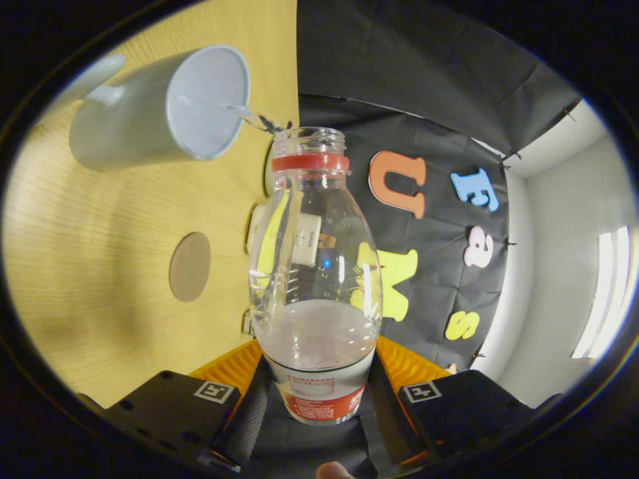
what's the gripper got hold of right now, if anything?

a clear bottle, part full

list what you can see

A bottle in the gripper, a mug-like cup, a round flat disc on a wooden table, and cut-out letters on a dark cloth backdrop.

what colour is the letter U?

The letter U is orange-red.

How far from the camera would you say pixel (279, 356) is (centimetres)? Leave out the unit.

8.8

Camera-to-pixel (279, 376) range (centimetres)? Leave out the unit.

9.3

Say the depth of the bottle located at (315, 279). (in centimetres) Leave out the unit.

8.3

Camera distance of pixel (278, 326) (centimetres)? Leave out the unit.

8.6

